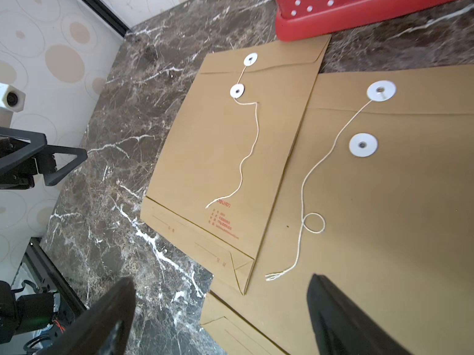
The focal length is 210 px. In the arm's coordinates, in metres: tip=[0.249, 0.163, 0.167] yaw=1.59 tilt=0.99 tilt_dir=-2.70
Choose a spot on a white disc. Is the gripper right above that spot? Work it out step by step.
White disc: pixel (363, 143)
Where the gripper would land: (300, 275)
Error right in the image ≈ 0.081 m
Error up in the image ≈ 0.120 m
Image right, in the arm's axes = (cos(yaw), sin(yaw)) = (cos(1.59), sin(1.59)) = (-0.019, 1.000)
Image up, in the arm's axes = (-sin(yaw), cos(yaw)) = (-1.000, -0.019)
Move = error right × image right + error up × image up = 0.081 × (-0.019, 1.000) + 0.120 × (-1.000, -0.019) = (-0.122, 0.079) m
Goal = tip + move = (0.249, 0.163) + (-0.122, 0.079) = (0.127, 0.242) m
Length of the move = √((-0.122)² + 0.079²) = 0.145 m
Lined up (within 0.02 m)? 0.145 ≥ 0.02, so no
